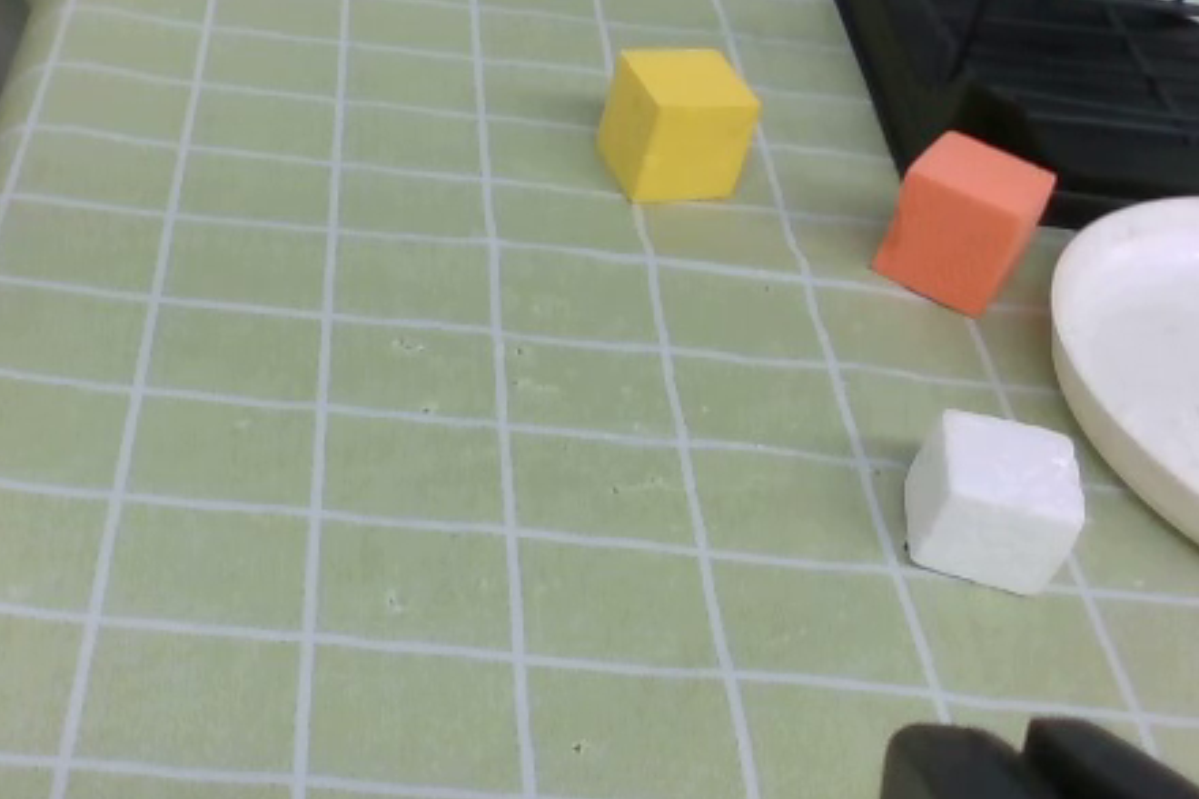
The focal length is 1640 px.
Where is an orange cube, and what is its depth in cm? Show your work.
Pixel: (971, 200)
Edge pixels: (926, 296), (994, 151)
Apparent span = sqrt((994 - 926)^2 + (296 - 151)^2) = 160 px
Real span: about 4.9 cm
Distance from the camera = focal length * real span / apparent span = 1640 * 4.9 / 160 = 50.2 cm
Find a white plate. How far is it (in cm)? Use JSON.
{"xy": [1154, 282], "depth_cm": 53.4}
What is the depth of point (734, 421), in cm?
46.6
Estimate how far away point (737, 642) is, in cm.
39.9
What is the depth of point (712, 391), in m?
0.477
